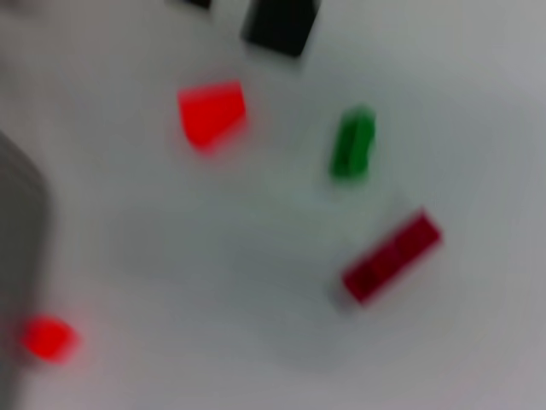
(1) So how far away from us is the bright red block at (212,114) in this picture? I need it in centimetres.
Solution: 24.9
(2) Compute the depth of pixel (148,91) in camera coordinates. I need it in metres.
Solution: 0.266
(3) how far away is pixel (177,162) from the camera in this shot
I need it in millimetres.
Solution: 256
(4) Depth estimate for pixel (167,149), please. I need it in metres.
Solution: 0.258
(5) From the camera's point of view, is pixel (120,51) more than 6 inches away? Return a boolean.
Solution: True
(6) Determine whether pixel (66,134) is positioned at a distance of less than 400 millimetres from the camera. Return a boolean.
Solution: True
